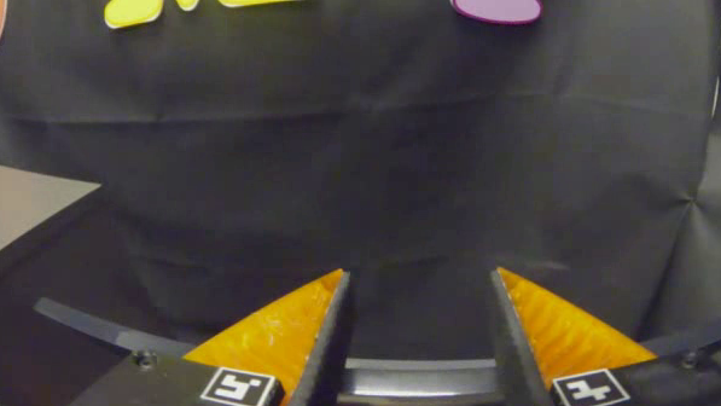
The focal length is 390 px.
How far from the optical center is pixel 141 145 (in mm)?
588

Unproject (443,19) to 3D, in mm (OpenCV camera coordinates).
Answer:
(110, -287, 471)

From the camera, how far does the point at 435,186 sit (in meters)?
0.61

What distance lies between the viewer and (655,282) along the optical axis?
502mm

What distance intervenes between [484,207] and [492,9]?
0.36 m

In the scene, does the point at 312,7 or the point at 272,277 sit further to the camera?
the point at 272,277

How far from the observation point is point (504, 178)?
60.0 cm

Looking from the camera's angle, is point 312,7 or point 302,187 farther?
point 302,187

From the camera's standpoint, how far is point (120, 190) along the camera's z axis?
641 mm

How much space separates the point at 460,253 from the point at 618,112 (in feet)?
1.26

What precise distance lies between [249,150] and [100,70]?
32.3 centimetres

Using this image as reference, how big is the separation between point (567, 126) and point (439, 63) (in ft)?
0.75

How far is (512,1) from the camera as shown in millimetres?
448

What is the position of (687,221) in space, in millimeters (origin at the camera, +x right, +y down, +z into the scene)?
(491, 66, 444)

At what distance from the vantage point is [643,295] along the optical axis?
522 millimetres

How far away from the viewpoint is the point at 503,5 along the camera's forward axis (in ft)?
1.49

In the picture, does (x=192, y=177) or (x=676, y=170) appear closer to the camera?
(x=676, y=170)

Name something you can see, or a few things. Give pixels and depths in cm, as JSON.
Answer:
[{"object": "small square black-and-white marker", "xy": [237, 386], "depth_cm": 8.0}]
